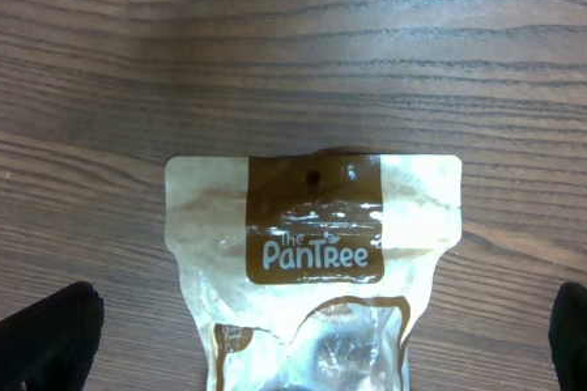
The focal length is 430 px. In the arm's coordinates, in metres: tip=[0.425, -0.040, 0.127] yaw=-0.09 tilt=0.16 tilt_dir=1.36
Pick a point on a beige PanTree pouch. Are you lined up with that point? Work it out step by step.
Beige PanTree pouch: pixel (310, 236)
Spot straight below the gripper: (313, 146)
Error right in the image ≈ 0.000 m
Error up in the image ≈ -0.040 m
Image right, in the arm's axes = (cos(yaw), sin(yaw)) = (cos(-0.09), sin(-0.09)) = (0.996, -0.090)
Image up, in the arm's axes = (-sin(yaw), cos(yaw)) = (0.090, 0.996)
Move = error right · image right + error up · image up = 0.000 · (0.996, -0.090) + (-0.040) · (0.090, 0.996) = (-0.004, -0.040) m
New position = tip + move = (0.425, -0.040) + (-0.004, -0.040) = (0.421, -0.080) m
Distance to move = √((-0.004)² + (-0.040)²) = 0.040 m
Lined up (within 0.02 m)? 0.040 ≥ 0.02, so no
